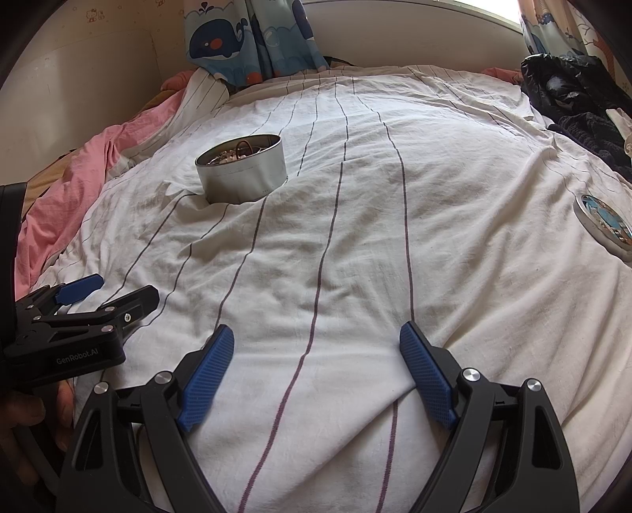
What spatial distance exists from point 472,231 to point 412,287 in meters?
0.067

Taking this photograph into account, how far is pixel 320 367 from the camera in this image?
0.095 m

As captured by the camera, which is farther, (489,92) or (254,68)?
(254,68)

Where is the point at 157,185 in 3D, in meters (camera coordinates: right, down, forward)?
(-0.218, -0.109, 0.268)

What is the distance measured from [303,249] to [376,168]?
102 mm

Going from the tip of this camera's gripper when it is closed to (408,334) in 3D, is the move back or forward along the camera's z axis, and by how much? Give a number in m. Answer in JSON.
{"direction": "back", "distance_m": 0.030}

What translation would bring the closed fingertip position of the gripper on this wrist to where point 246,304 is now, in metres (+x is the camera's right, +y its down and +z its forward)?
(-0.042, -0.013, 0.008)

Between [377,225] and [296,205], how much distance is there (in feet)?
0.205

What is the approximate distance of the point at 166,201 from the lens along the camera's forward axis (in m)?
0.217

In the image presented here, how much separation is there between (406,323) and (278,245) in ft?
0.330

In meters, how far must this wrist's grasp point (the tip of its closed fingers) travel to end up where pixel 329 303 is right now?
0.017

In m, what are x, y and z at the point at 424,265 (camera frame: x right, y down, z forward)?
(0.063, 0.000, 0.133)

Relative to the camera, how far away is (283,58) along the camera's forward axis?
0.688 m

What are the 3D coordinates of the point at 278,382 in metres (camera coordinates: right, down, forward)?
(-0.016, 0.048, 0.091)

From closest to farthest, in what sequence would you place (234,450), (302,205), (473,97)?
(234,450), (302,205), (473,97)

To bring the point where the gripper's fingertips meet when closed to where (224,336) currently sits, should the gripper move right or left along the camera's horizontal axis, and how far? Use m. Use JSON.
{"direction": "left", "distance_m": 0.045}

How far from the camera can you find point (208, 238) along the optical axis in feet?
0.565

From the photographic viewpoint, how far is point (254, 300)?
5.46 inches

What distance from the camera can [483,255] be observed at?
4.94 inches

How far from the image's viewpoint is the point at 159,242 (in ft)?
0.608

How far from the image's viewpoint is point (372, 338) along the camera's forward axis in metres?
0.108

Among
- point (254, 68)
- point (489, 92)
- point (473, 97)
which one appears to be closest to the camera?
point (473, 97)

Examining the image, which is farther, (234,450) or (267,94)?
(267,94)

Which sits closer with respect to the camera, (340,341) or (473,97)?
(340,341)

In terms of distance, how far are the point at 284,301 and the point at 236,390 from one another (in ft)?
0.198

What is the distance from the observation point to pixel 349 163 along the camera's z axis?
206 millimetres

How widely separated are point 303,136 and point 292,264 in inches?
9.91
